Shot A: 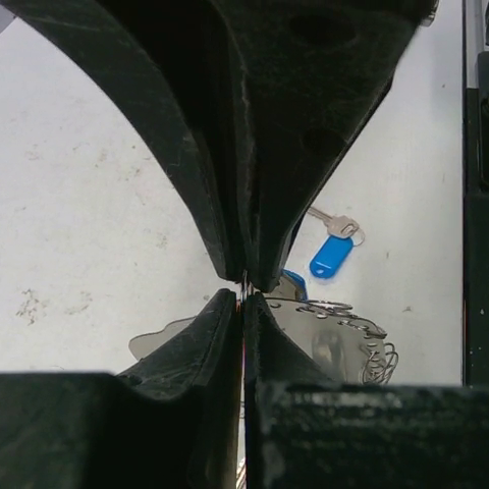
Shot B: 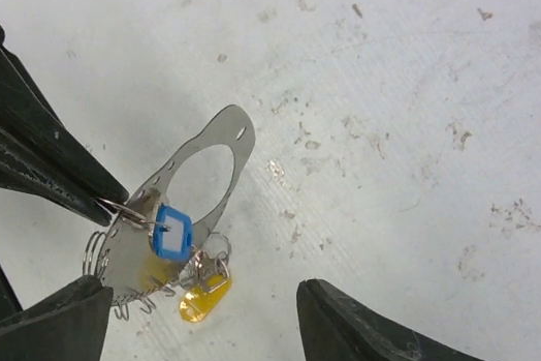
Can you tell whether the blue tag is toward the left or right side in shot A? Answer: right
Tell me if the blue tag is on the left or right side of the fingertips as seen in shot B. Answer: left
